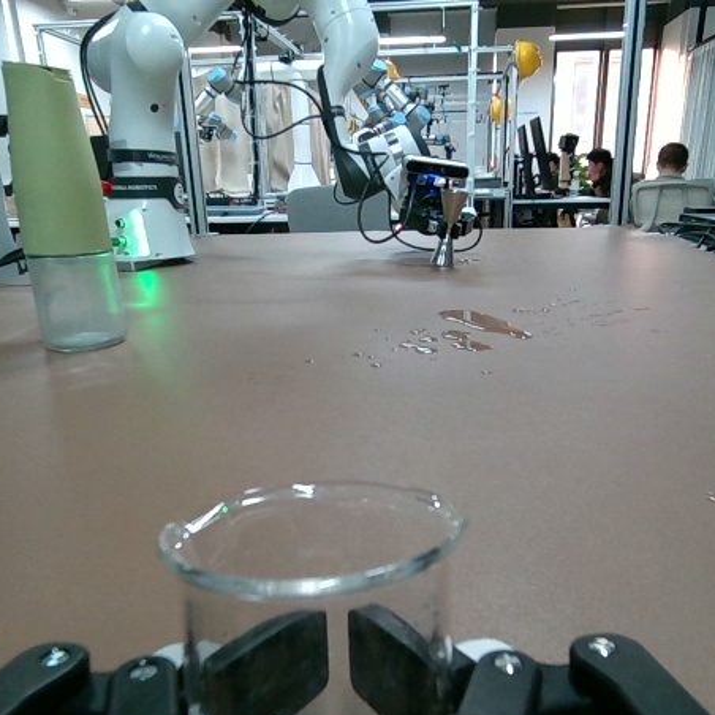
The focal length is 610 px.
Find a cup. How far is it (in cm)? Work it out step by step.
Location: (321, 647)
Opposite edges: (185, 620), (446, 620)
Span in pixels = 446 - 185 = 261 px
Actual span ≈ 4.5 cm
Distance = focal length · actual span / span in pixels = 610 · 4.5 / 261 = 10.5 cm
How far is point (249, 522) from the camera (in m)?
0.13
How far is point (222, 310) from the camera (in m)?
0.70
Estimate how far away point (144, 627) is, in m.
0.21
